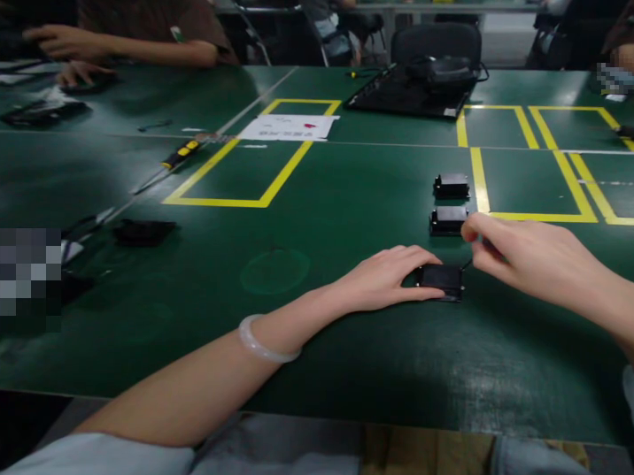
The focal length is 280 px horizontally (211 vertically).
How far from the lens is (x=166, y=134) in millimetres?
848

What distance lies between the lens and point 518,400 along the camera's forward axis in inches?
9.00

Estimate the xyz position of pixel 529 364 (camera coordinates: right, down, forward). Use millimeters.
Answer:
(211, 175, 241)

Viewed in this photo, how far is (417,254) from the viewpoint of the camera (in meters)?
0.320

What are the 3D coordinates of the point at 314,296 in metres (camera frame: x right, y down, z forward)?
(0.001, 0.081, 0.310)

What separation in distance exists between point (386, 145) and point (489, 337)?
0.541m

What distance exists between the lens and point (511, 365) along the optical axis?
0.247 m

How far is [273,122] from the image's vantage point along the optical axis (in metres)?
0.785

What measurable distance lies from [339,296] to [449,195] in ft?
0.996

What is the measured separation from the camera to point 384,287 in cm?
29.7

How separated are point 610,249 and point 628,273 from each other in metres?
0.050

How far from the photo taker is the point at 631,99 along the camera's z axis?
538 mm

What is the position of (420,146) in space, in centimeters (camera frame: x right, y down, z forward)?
(22.4, -27.1, 58.0)

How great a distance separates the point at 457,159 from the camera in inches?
20.77

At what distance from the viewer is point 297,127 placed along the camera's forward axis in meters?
0.747

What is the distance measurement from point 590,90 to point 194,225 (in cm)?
125.4
